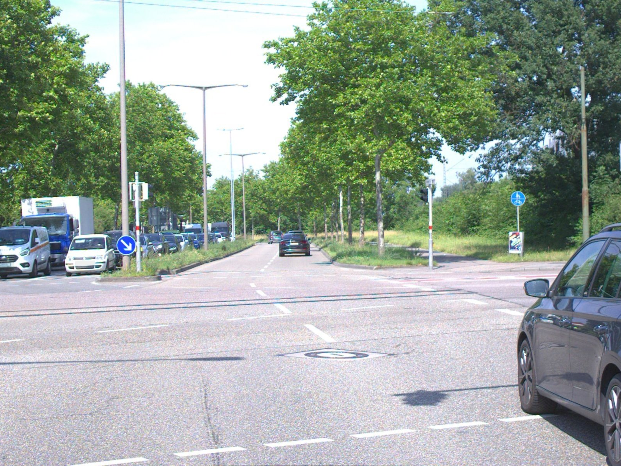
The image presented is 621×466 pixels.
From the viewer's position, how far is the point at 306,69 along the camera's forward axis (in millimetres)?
57475

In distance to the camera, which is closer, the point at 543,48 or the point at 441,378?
the point at 441,378

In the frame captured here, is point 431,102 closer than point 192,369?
No

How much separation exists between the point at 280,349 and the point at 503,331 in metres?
3.84

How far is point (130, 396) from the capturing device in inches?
448

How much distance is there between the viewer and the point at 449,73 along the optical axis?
55.6 meters

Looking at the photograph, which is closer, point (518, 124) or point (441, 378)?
point (441, 378)

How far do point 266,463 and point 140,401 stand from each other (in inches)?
122

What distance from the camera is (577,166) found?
64936 mm

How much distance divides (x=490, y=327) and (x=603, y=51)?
4384cm

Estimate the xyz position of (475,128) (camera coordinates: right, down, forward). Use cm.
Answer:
(684, -432, 5532)

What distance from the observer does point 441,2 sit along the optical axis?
57.4 meters

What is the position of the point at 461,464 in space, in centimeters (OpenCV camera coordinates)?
(94, 142, 827)

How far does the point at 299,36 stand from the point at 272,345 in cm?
4242

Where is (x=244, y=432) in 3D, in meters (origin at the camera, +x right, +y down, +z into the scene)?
(-0.47, 1.40, 9.42)

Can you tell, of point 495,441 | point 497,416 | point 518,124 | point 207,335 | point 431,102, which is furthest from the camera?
point 518,124

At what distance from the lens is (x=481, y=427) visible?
31.9 ft

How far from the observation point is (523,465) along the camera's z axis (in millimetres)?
8198

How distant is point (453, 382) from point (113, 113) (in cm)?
6501

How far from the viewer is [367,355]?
49.4 feet

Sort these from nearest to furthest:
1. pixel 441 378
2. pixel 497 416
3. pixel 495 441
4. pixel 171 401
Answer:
pixel 495 441, pixel 497 416, pixel 171 401, pixel 441 378

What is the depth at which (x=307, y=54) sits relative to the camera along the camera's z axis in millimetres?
56641

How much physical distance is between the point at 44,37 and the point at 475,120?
62.4ft
